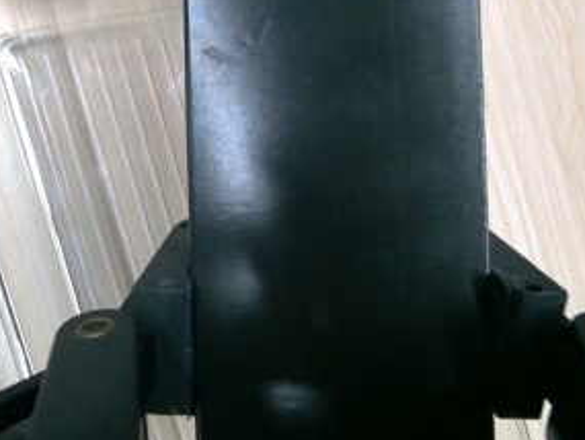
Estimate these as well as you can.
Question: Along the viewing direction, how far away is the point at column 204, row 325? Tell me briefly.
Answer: Roughly 0.075 m from the viewpoint.

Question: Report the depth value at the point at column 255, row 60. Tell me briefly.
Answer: I'd say 0.075 m.

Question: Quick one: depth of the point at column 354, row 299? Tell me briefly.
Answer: It's roughly 0.076 m from the lens.

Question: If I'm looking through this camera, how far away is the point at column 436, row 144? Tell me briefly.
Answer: 0.076 m or so.

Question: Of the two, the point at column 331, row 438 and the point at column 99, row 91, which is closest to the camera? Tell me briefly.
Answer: the point at column 331, row 438

